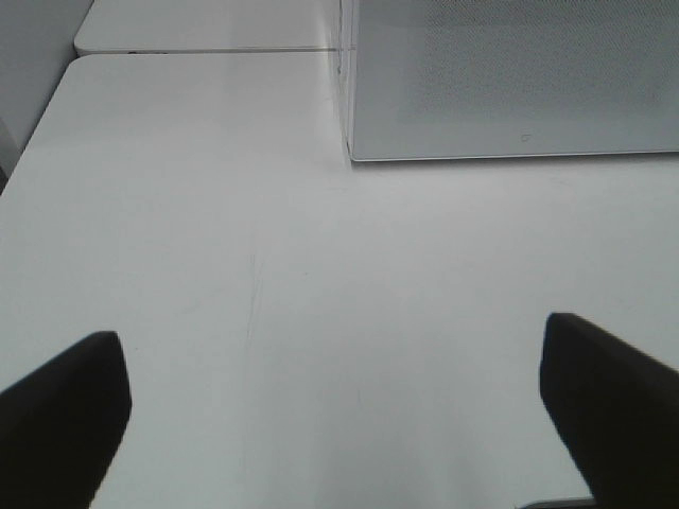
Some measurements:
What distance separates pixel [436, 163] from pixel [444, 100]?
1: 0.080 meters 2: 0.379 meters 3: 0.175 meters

1

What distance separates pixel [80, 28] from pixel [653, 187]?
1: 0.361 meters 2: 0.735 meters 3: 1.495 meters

2

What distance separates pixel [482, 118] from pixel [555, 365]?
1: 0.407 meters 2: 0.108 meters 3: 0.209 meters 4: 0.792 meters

1

